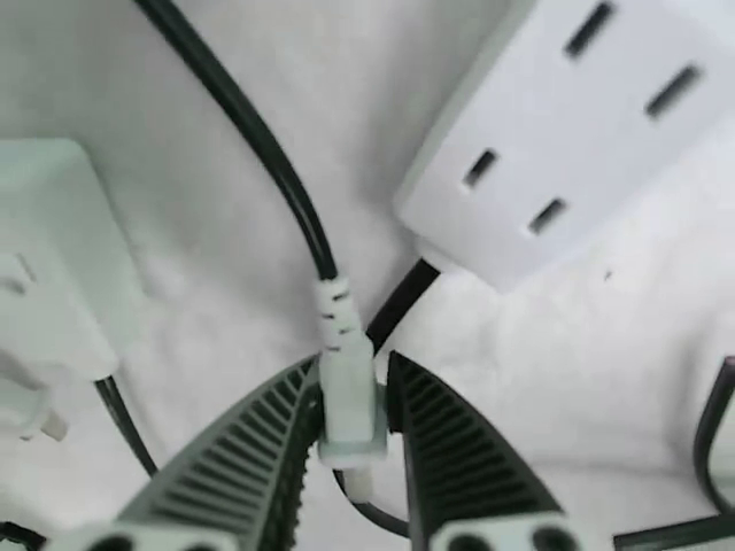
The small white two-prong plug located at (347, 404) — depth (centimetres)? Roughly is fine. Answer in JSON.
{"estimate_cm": 11}
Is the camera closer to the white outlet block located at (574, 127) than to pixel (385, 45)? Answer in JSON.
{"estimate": true}
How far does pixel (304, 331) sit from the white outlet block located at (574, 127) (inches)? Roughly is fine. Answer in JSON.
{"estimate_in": 4}
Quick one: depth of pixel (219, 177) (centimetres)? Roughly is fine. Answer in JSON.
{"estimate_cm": 12}
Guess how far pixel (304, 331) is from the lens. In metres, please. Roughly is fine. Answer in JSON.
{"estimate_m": 0.15}
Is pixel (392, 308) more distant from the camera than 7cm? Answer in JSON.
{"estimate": true}
